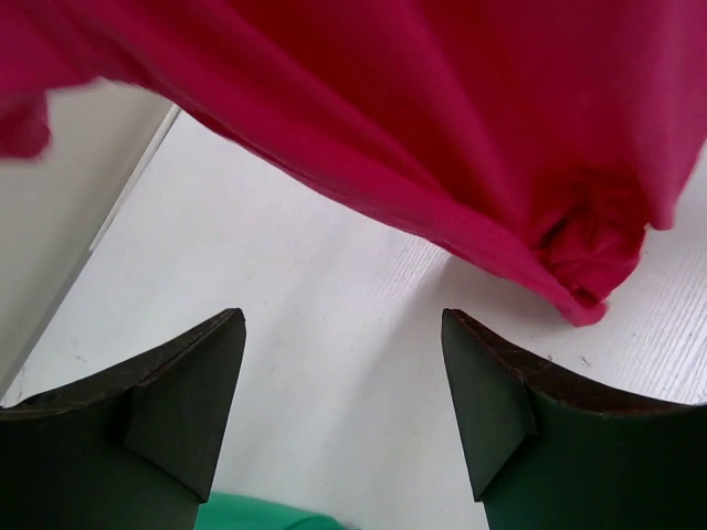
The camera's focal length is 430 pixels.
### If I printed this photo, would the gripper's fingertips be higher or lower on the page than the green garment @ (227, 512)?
Higher

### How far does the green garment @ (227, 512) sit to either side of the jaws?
Left: 111 millimeters

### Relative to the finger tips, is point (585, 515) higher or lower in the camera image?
Lower

